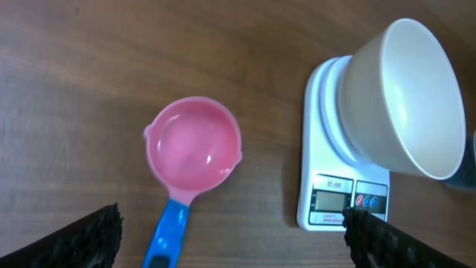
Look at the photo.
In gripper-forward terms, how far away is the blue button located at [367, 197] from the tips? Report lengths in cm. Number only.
16.7
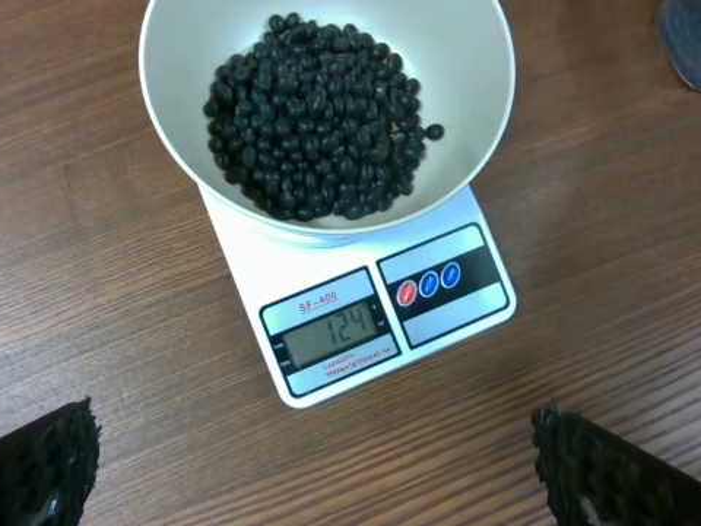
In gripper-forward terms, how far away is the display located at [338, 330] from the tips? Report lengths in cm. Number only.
15.6
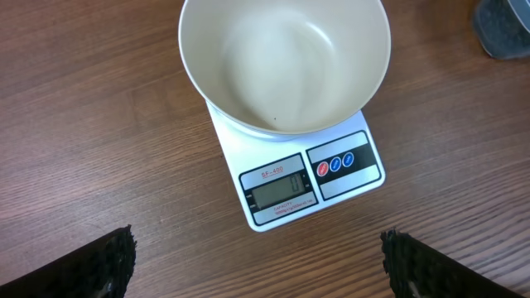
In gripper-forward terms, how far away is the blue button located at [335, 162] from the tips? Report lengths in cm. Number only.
17.2
